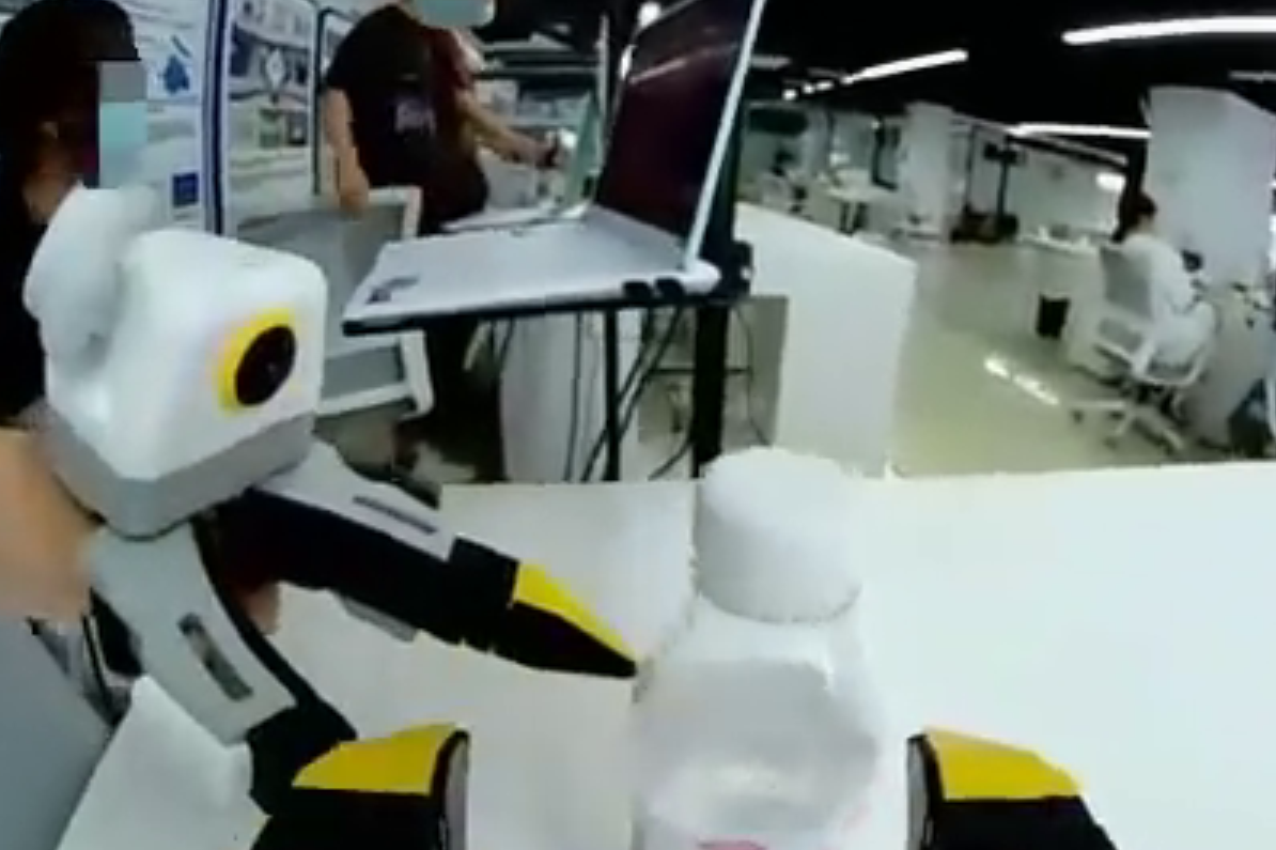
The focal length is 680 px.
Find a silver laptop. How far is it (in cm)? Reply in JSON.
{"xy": [636, 235], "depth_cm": 57.1}
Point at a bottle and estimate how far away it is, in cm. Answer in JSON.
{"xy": [758, 742], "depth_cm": 11.8}
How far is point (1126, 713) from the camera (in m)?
0.275
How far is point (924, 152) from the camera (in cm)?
464.7
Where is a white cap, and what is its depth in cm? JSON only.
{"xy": [771, 527], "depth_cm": 11.2}
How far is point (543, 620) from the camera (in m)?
0.197
